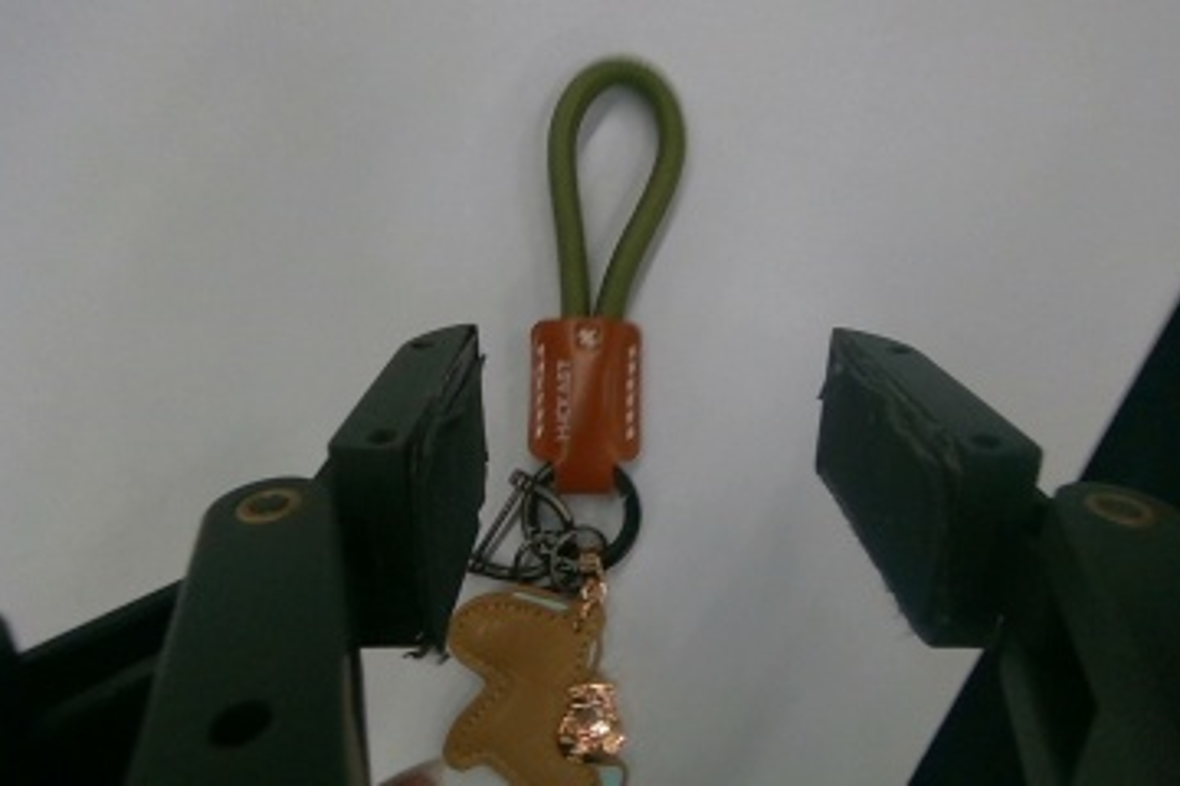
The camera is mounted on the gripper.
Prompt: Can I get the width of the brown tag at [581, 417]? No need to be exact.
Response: ~1 inch.

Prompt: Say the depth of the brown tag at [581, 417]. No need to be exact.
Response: ~6 inches.

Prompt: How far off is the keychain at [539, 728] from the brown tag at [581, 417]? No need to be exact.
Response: ~3 inches.

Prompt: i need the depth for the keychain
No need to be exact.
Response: ~6 inches.

